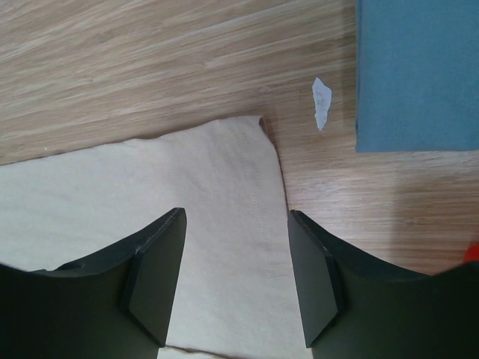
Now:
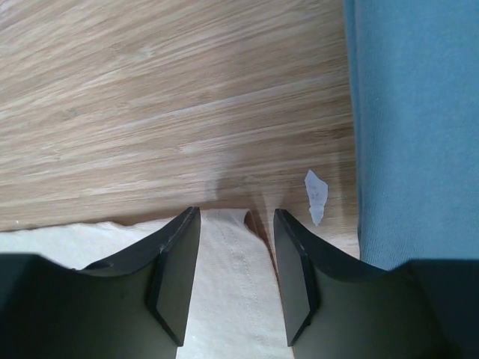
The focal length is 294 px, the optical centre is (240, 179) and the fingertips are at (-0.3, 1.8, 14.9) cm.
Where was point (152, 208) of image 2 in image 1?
[176, 123]
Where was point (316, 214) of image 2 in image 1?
[320, 119]
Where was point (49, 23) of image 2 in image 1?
out of view
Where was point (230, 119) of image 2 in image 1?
[252, 33]
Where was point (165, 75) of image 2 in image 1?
out of view
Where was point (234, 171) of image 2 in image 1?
[252, 83]
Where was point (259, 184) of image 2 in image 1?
[272, 93]
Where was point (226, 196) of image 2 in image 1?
[243, 107]
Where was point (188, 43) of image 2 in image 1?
out of view
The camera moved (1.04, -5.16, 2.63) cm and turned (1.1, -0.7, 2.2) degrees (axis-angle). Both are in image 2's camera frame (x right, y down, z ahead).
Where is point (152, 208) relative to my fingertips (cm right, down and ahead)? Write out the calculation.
Same point in image 1: (176, 123)
Lens distortion: small
Corrected for the turn = (176, 123) rotated by (-1.1, 0.7, -2.2) degrees = (178, 131)
Shift in y = 131 - 208 = -77 px
Pixels from centre = 131 - 179 = -48 px
Depth = (focal length * move down - pixels from centre * move ahead) / shift = (294 * (-5.16) - (-48) * 2.63) / (-77) = (-1517.04 - (-126.24)) / (-77) = -1390.8 / (-77) = 18.1 cm
Right of the camera = (x - centre x) * depth / focal length = (152 - 240) * 18.1 / 294 = -5.4 cm
Down from the camera = (y - centre y) * depth / focal length = (208 - 179) * 18.1 / 294 = 1.8 cm
From the fingertips = (right, down, depth) - fingertips = (-5.4, 1.8, 18.1) - (-0.3, 1.8, 14.9) = (-5.1, 0.0, 3.2) cm
Between the fingers? no
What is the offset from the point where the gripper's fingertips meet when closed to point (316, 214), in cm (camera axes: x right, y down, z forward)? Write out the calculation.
Same point in image 1: (320, 119)
Lens distortion: small
Corrected for the turn = (320, 119) rotated by (-1.1, 0.7, -2.2) degrees = (321, 122)
Shift in y = 122 - 214 = -92 px
Pixels from centre = 122 - 179 = -57 px
Depth = (focal length * move down - pixels from centre * move ahead) / shift = (294 * (-5.16) - (-57) * 2.63) / (-92) = (-1517.04 - (-149.91)) / (-92) = -1367.13 / (-92) = 14.9 cm
Right of the camera = (x - centre x) * depth / focal length = (316 - 240) * 14.9 / 294 = 3.9 cm
Down from the camera = (y - centre y) * depth / focal length = (214 - 179) * 14.9 / 294 = 1.8 cm
From the fingertips = (right, down, depth) - fingertips = (3.9, 1.8, 14.9) - (-0.3, 1.8, 14.9) = (4.2, 0.0, 0.0) cm
Between the fingers? maybe
